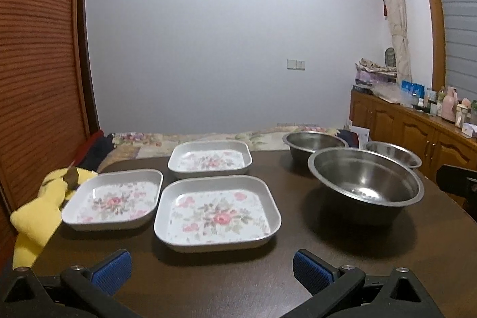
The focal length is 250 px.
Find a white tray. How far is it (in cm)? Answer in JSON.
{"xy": [222, 213], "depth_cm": 35.0}
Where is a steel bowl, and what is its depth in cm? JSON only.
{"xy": [368, 187], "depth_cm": 35.8}
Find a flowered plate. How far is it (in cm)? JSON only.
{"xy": [228, 156], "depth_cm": 51.5}
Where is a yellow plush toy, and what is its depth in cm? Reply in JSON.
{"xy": [37, 219], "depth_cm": 44.4}
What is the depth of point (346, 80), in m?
2.010
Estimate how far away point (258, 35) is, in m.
1.854
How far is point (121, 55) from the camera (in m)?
1.915
